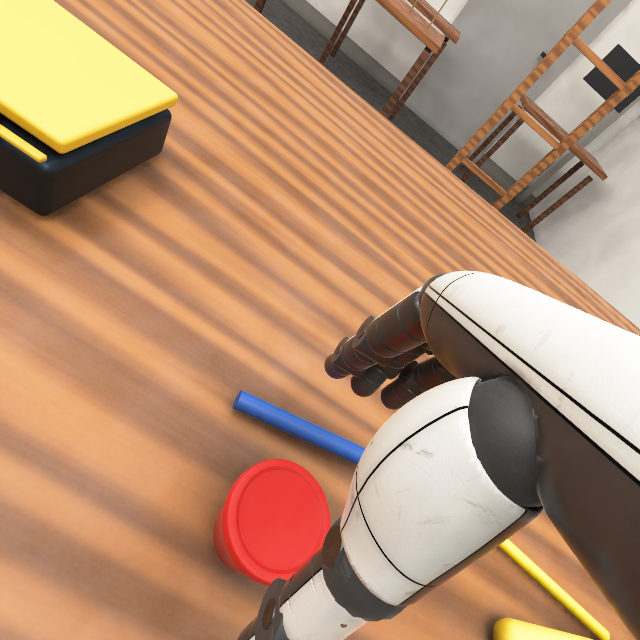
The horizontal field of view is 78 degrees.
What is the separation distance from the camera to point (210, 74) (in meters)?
0.604

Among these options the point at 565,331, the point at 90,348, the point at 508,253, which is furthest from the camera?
the point at 508,253

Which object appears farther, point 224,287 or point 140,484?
point 224,287

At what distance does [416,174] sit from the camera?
2.744 ft

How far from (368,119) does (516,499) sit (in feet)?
3.001

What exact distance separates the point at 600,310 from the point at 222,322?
101.6 centimetres

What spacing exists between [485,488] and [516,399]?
22 mm

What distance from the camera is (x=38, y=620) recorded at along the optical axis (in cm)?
19.9

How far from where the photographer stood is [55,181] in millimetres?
300

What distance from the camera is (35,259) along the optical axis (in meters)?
0.300

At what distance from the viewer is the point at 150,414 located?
0.282 meters

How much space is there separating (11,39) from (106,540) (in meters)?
0.376

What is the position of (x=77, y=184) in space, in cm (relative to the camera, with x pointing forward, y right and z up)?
(32.8, -20.1, 11.2)

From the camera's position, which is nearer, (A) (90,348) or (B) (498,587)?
(A) (90,348)

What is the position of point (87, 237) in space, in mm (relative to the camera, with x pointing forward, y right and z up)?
(334, -197, 70)

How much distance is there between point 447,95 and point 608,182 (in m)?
1.680

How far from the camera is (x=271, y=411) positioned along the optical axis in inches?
12.48

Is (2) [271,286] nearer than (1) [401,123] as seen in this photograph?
Yes

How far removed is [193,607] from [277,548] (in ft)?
0.213

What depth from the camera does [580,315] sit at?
102 millimetres

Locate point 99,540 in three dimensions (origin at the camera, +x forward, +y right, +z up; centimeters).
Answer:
(22.8, -12.7, -12.7)

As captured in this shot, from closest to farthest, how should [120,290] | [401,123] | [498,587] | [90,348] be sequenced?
[90,348], [120,290], [498,587], [401,123]

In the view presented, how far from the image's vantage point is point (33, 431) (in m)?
0.240
